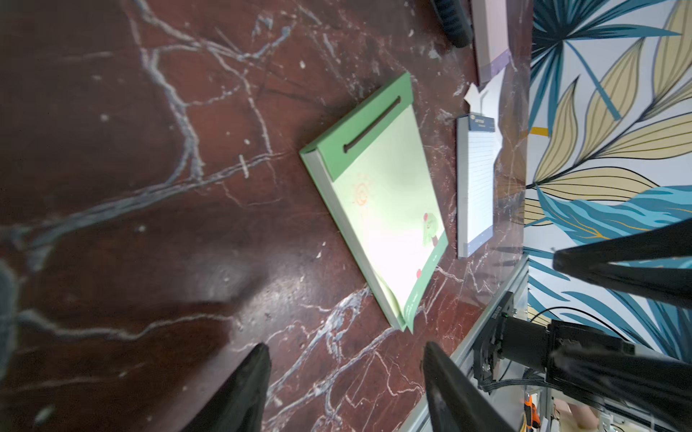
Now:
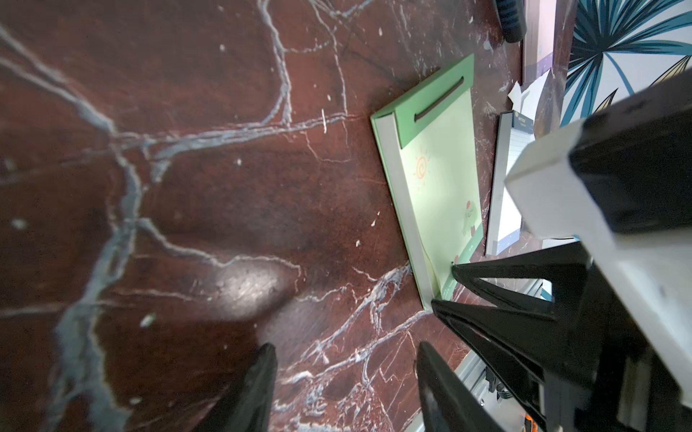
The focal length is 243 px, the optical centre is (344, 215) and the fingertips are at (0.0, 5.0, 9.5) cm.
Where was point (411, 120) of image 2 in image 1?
[340, 152]
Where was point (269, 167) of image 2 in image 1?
[181, 226]
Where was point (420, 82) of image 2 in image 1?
[353, 108]
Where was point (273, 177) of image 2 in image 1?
[187, 234]
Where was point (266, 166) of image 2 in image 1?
[177, 225]
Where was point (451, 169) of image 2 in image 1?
[399, 186]
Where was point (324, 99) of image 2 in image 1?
[242, 144]
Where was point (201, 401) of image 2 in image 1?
out of view
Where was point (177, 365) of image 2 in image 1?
out of view
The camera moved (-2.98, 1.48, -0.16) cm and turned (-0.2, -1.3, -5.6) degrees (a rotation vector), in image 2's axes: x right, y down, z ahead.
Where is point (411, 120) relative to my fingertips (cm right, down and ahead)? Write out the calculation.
Match in image 1: (340, 152)
Lens distortion: small
Corrected for the turn = (340, 152) rotated by (0.2, 1.3, 5.6) degrees = (352, 151)
Shift in x = 352 - 411 = -59 px
Pixels from centre = 352 - 344 = 8 px
Depth = (focal length * move right - pixels from centre * move ahead) / shift = (243 * (-2.98) - 8 * (-0.16)) / (-59) = (-724.14 - (-1.28)) / (-59) = -722.86 / (-59) = 12.3 cm
Right of the camera ~ 3.4 cm
Down from the camera ~ -4.5 cm
From the fingertips = (right, down, depth) - fingertips = (3.4, -4.5, 12.3) - (0.0, 5.0, 9.5) = (3.4, -9.5, 2.8) cm
Would closing now pinch that exact spot? no
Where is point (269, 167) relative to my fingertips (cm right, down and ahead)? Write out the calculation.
Match in image 1: (181, 226)
Lens distortion: small
Corrected for the turn = (181, 226) rotated by (0.2, 1.3, 5.6) degrees = (189, 210)
Shift in x = 189 - 269 = -80 px
Pixels from centre = 189 - 344 = -155 px
Depth = (focal length * move right - pixels from centre * move ahead) / shift = (243 * (-2.98) - (-155) * (-0.16)) / (-80) = (-724.14 - 24.8) / (-80) = -748.94 / (-80) = 9.4 cm
Right of the camera = (x - centre x) * depth / focal length = (269 - 344) * 9.4 / 243 = -2.9 cm
Down from the camera = (y - centre y) * depth / focal length = (167 - 215) * 9.4 / 243 = -1.9 cm
From the fingertips = (right, down, depth) - fingertips = (-2.9, -1.9, 9.4) - (0.0, 5.0, 9.5) = (-2.9, -6.9, -0.1) cm
Would closing now pinch that exact spot? no
